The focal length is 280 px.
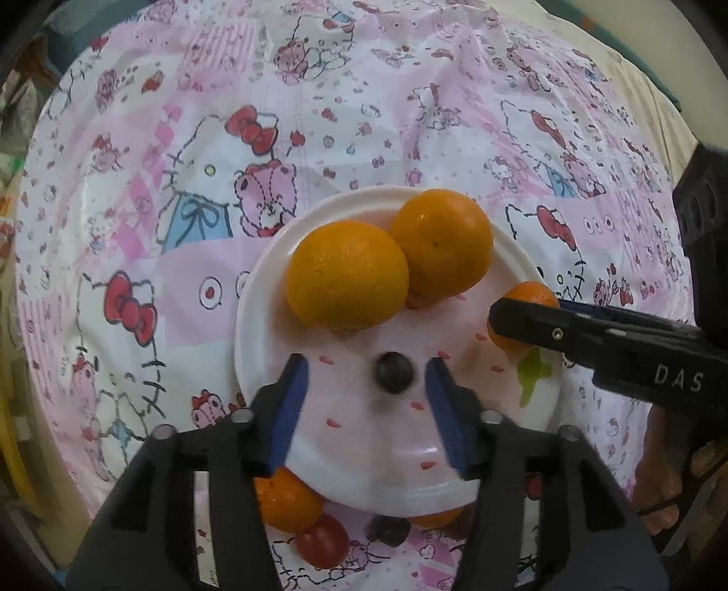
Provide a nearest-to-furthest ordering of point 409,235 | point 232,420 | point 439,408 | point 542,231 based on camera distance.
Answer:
1. point 232,420
2. point 439,408
3. point 409,235
4. point 542,231

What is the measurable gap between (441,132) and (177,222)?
219 millimetres

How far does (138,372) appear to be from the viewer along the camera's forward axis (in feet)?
0.39

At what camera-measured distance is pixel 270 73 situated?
0.21 meters

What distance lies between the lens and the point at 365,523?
0.427 ft

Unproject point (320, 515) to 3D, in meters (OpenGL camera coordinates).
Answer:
(-0.024, -0.117, -0.110)

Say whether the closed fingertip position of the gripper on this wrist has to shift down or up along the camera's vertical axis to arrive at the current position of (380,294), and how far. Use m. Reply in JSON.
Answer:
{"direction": "up", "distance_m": 0.033}

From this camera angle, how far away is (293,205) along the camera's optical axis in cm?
17.0

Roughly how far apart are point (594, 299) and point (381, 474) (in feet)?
0.76

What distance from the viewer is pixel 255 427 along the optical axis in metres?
0.07

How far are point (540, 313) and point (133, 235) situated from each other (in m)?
0.24

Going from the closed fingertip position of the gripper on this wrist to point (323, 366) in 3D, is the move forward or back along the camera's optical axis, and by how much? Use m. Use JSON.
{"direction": "forward", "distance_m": 0.024}

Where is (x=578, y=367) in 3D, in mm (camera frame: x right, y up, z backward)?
(169, -60, -168)

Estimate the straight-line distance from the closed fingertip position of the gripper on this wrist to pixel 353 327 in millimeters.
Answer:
19

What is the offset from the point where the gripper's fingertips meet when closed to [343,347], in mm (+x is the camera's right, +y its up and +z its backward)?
(-12, 2, -30)

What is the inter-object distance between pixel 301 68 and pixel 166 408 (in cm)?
32.1

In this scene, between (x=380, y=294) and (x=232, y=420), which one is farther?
(x=380, y=294)

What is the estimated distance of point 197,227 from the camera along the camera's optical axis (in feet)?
0.49

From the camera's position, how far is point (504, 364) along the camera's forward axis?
0.549 feet

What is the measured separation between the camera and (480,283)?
7.33 inches

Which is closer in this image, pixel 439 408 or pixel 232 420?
pixel 232 420

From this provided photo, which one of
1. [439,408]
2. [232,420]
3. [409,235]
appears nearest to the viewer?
[232,420]

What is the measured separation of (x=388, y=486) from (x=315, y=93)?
285 mm

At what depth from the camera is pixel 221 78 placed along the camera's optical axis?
19.8 cm

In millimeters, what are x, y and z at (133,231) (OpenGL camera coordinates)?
(-152, 40, -135)

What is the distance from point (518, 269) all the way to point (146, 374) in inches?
9.84

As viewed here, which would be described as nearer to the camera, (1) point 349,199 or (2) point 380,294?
(2) point 380,294
